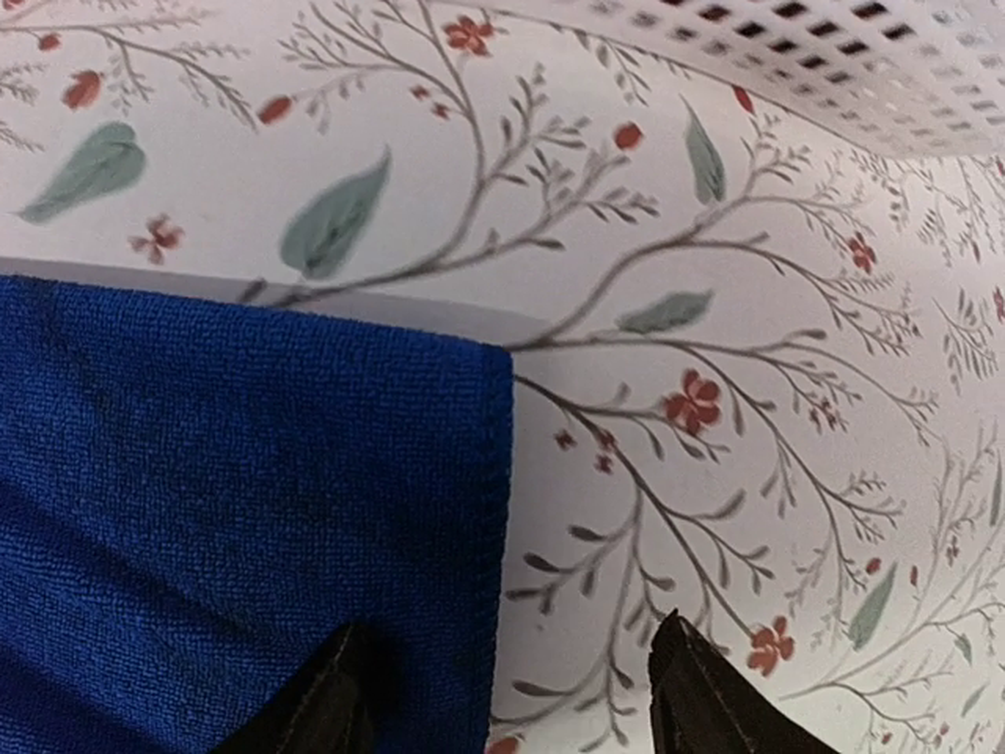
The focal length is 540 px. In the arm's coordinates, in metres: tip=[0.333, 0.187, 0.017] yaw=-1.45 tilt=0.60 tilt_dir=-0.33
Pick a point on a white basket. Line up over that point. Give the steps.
White basket: at (902, 77)
Spot straight below the gripper: (501, 633)
Offset right in the picture ≈ 0.092 m
Offset up in the picture ≈ 0.123 m
Picture right, in the arm's axes = (cos(yaw), sin(yaw)) = (cos(-1.45), sin(-1.45)) = (0.121, -0.993)
Picture up, in the arm's axes = (-sin(yaw), cos(yaw)) = (0.993, 0.121)
Move = offset right × picture right + offset up × picture up = 0.092 × (0.121, -0.993) + 0.123 × (0.993, 0.121) = (0.133, -0.076) m
Goal = tip + move = (0.333, 0.187) + (0.133, -0.076) = (0.466, 0.111) m
Distance to move = √(0.133² + (-0.076)²) = 0.153 m
Lined up before the move (within 0.02 m)? 0.153 ≥ 0.02, so no
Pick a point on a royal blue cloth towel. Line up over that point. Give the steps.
Royal blue cloth towel: at (236, 479)
Spot straight below the gripper: (501, 633)
Offset right in the picture ≈ -0.050 m
Offset up in the picture ≈ 0.033 m
Picture right, in the arm's axes = (cos(yaw), sin(yaw)) = (cos(-1.45), sin(-1.45)) = (0.121, -0.993)
Picture up, in the arm's axes = (-sin(yaw), cos(yaw)) = (0.993, 0.121)
Move = offset right × picture right + offset up × picture up = -0.050 × (0.121, -0.993) + 0.033 × (0.993, 0.121) = (0.027, 0.054) m
Goal = tip + move = (0.333, 0.187) + (0.027, 0.054) = (0.360, 0.241) m
Distance to move = √(0.027² + 0.054²) = 0.060 m
Lined up before the move (within 0.02 m)? 0.060 ≥ 0.02, so no
